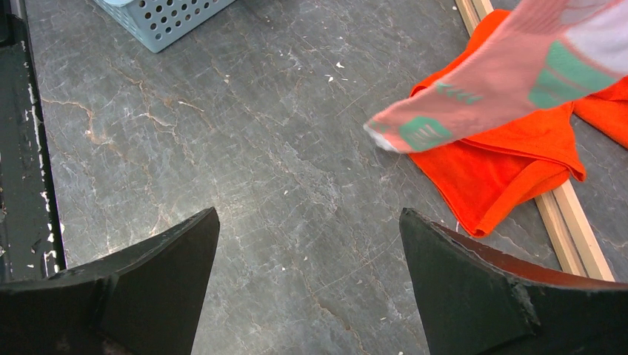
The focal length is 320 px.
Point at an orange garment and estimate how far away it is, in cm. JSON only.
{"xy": [500, 166], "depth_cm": 35.6}
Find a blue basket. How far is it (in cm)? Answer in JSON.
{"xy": [158, 20], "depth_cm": 36.6}
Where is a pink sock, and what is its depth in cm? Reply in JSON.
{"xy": [550, 58], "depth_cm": 18.9}
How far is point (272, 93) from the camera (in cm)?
38.9
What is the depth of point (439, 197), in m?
0.35
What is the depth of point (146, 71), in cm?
39.1
